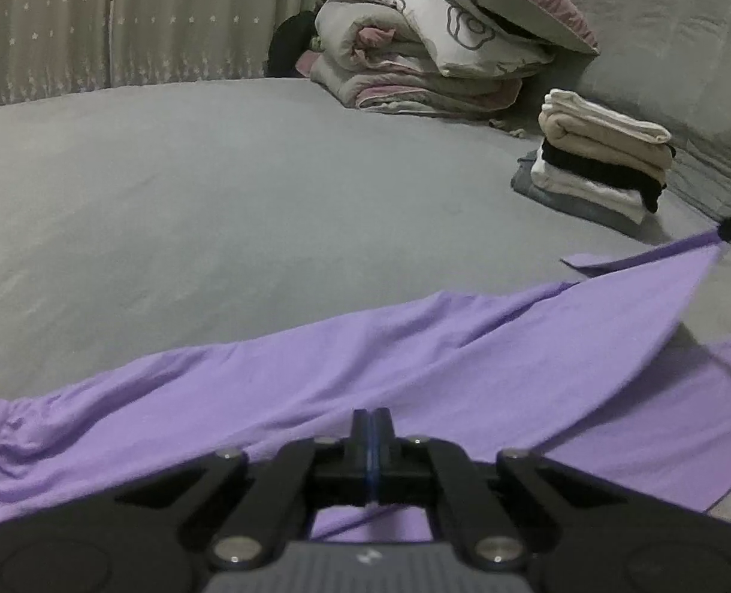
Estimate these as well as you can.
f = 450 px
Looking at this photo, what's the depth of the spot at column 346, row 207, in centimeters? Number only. 45.4
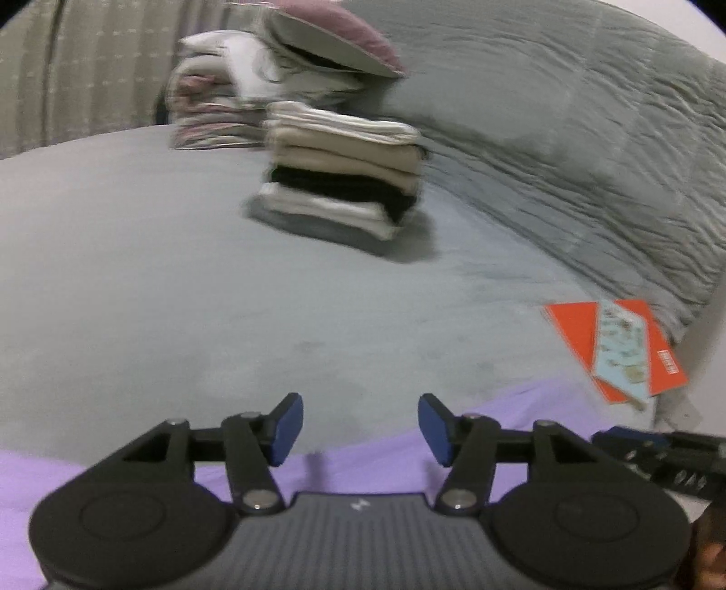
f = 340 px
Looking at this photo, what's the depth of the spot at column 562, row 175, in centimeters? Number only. 49.9
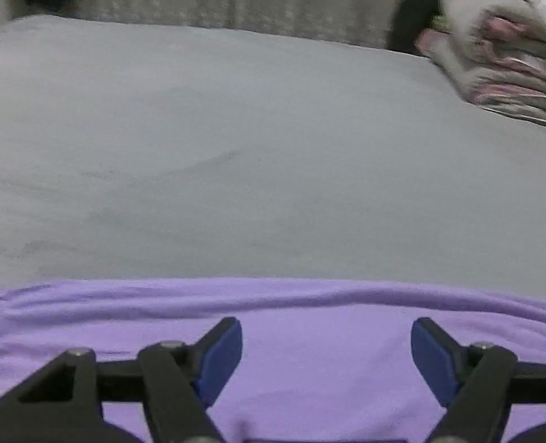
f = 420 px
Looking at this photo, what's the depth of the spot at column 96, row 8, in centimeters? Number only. 210.1
